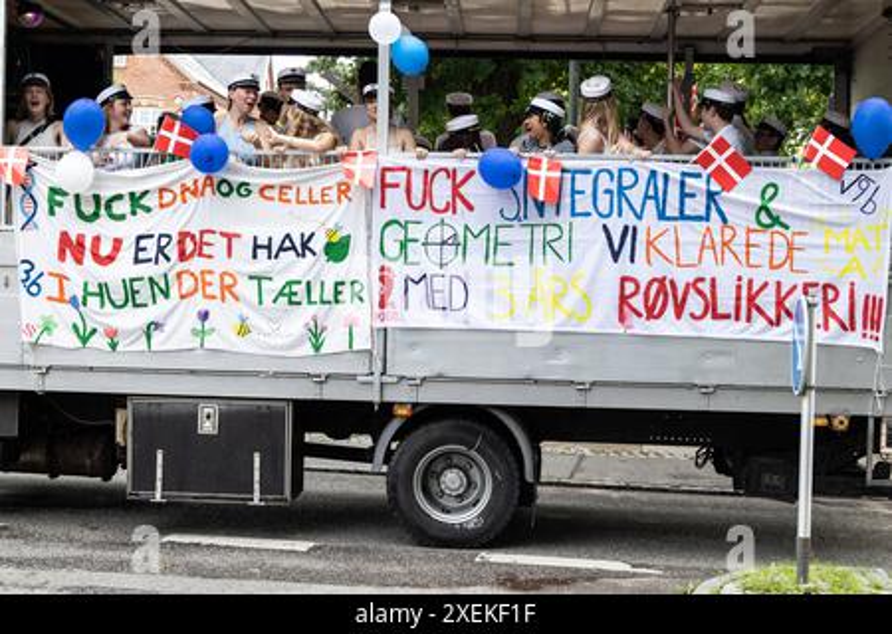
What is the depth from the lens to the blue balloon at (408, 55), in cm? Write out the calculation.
Edges: (409, 34), (409, 76)
True span parallel to the image plane ≈ 26.1 cm
Span in pixels = 76 - 34 = 42 px
Focal length ≈ 1460 px
Distance = focal length · true span / span in pixels = 1460 · 26.1 / 42 = 907.3 cm
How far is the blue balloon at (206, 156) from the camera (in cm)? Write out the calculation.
Edges: (209, 133), (209, 174)
True span parallel to the image plane ≈ 25.0 cm
Span in pixels = 174 - 133 = 41 px
Distance = focal length · true span / span in pixels = 1460 · 25.0 / 41 = 890.2 cm
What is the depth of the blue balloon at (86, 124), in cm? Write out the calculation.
Edges: (85, 98), (85, 151)
True span parallel to the image plane ≈ 33.2 cm
Span in pixels = 151 - 98 = 53 px
Distance = focal length · true span / span in pixels = 1460 · 33.2 / 53 = 914.6 cm
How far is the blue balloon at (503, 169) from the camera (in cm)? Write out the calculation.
Edges: (477, 169), (522, 169)
True span parallel to the image plane ≈ 26.9 cm
Span in pixels = 522 - 477 = 45 px
Distance = focal length · true span / span in pixels = 1460 · 26.9 / 45 = 872.8 cm
